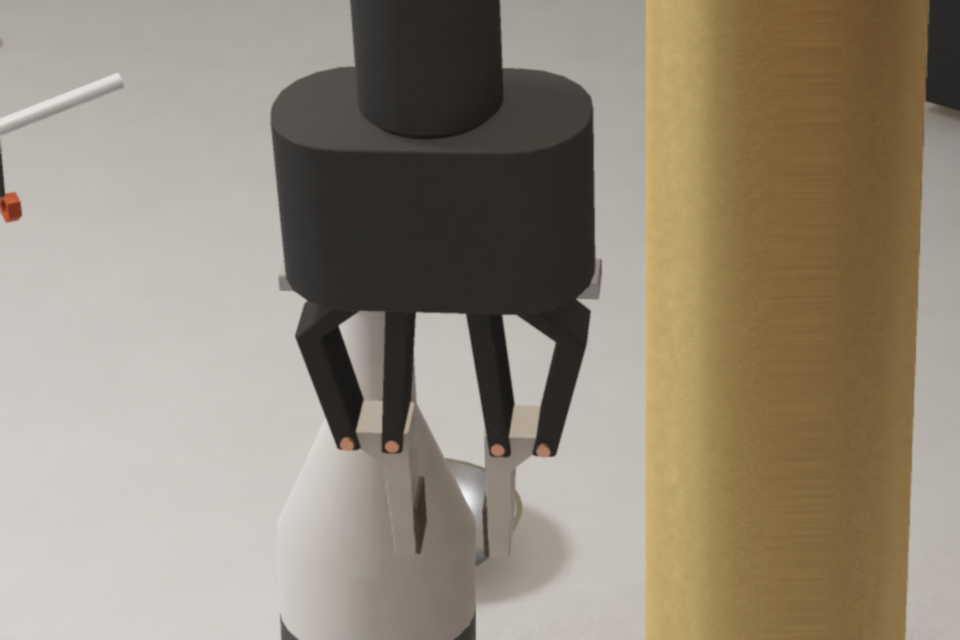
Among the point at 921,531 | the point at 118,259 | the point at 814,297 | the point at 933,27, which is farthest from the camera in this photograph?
the point at 933,27

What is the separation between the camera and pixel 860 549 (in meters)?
0.400

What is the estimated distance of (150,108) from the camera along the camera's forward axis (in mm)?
1873

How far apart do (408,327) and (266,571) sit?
1.663ft

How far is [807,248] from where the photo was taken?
14.99 inches

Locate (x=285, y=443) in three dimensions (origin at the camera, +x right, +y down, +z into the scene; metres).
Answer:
(-0.110, 0.070, 1.385)

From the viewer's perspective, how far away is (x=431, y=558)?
0.906 meters

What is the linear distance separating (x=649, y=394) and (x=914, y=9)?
0.257 ft

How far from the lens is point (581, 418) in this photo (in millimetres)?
1413

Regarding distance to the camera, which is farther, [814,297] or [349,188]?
[349,188]

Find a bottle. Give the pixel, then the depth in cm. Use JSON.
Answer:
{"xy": [355, 539], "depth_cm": 90.0}

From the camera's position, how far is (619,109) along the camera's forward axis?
73.73 inches

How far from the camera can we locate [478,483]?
1298mm

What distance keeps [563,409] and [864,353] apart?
40.1 centimetres

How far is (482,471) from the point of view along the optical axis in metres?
1.297

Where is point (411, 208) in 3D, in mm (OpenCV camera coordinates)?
(-21, -33, 733)

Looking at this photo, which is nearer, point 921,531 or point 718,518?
point 718,518

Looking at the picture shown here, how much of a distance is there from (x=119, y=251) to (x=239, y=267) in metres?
0.086
